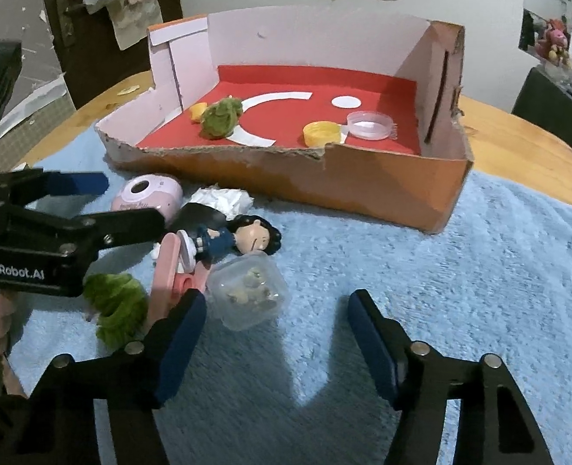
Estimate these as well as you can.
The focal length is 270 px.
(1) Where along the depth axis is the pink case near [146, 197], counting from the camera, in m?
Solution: about 0.152 meters
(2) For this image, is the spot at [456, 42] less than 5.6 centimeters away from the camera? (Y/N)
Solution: N
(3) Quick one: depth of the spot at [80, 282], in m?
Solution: about 0.081 meters
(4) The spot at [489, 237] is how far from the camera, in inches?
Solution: about 5.6 inches
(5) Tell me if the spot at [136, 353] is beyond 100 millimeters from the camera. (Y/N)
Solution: N
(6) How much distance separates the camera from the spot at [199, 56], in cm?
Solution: about 27.5 centimeters
